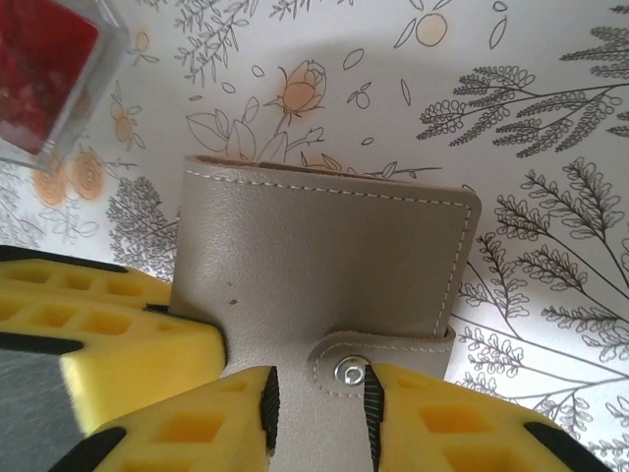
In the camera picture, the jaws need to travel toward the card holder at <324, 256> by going up.
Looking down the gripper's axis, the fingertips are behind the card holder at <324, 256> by two centimetres.
